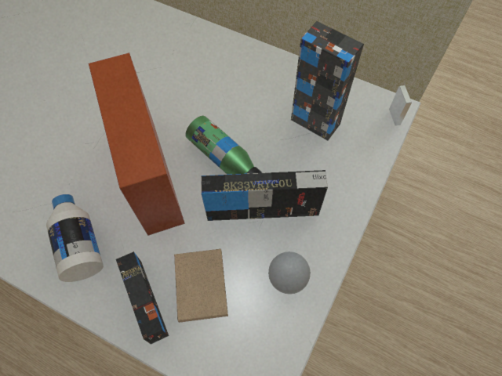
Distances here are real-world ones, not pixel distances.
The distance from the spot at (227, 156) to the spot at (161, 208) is 133 mm.
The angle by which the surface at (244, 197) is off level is 90 degrees.
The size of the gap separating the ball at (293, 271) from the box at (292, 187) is 65 mm.
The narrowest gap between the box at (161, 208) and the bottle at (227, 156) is 42 mm.
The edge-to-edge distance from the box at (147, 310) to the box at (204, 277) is 18 mm.
